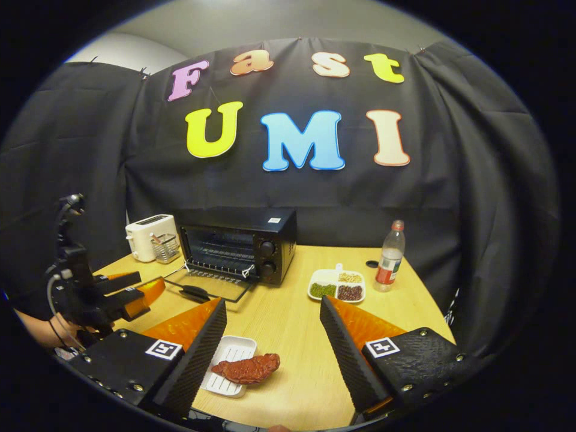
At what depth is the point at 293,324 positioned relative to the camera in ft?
1.190

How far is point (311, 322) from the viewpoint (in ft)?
1.208

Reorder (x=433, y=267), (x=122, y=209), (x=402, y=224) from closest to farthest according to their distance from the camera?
(x=402, y=224) < (x=433, y=267) < (x=122, y=209)

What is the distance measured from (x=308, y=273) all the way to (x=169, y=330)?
536 millimetres

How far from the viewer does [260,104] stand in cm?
75.8

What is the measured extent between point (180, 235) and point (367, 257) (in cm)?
65.3

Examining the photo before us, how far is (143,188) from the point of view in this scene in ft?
2.879

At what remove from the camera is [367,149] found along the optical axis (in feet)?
2.332

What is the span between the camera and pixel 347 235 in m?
0.779

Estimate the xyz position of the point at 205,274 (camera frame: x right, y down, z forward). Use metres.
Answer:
(-0.264, 0.215, 0.556)

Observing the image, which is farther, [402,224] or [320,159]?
[320,159]

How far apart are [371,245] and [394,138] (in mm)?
535

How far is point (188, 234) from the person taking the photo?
1.846 feet

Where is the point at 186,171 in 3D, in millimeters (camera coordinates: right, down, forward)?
(-519, -267, 871)

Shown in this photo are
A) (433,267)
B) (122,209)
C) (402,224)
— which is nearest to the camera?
(402,224)

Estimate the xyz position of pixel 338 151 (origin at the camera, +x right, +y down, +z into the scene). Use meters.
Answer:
(0.209, -0.299, 0.734)

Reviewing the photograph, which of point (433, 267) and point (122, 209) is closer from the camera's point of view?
point (433, 267)

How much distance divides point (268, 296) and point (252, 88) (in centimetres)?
100.7

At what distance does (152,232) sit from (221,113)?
71.0 cm

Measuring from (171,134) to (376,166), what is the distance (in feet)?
3.426

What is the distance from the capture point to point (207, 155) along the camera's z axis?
2.744 ft

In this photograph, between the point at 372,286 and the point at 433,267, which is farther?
the point at 433,267

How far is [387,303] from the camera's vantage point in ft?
1.328
